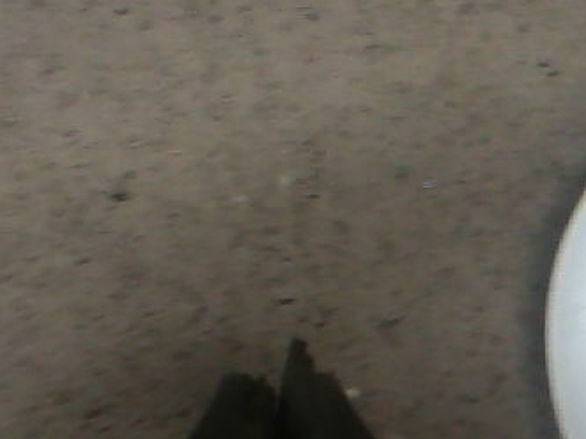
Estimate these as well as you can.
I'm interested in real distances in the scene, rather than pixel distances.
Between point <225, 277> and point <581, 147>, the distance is 12.1 centimetres.
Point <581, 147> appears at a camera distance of 28.1 centimetres.
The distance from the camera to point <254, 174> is 27.8 centimetres.
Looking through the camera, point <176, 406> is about 25.7 centimetres away.
